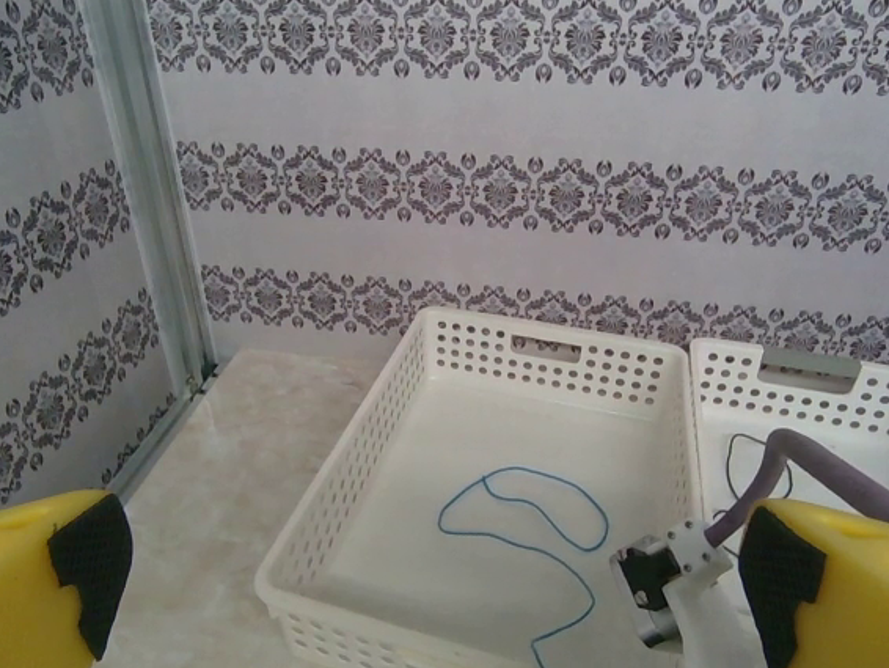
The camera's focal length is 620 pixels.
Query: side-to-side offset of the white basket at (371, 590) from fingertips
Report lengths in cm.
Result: Left 4.4 cm.
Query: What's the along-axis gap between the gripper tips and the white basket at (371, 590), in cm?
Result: 23.6 cm.
